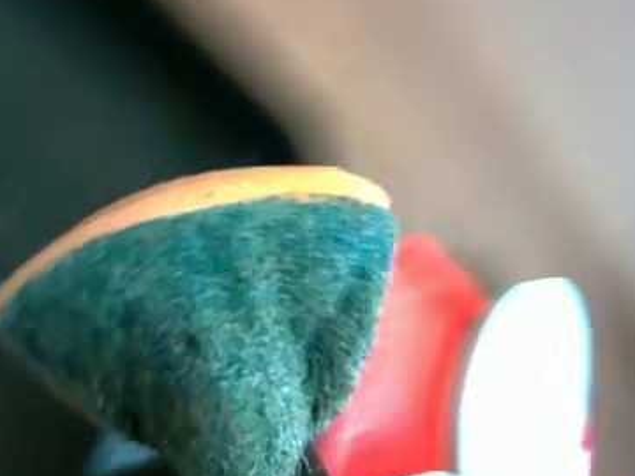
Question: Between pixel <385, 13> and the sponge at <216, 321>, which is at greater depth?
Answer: pixel <385, 13>

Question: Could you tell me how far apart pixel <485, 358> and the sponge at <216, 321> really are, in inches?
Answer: roughly 12.8 inches

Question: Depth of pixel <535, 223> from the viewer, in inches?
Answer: roughly 20.4 inches

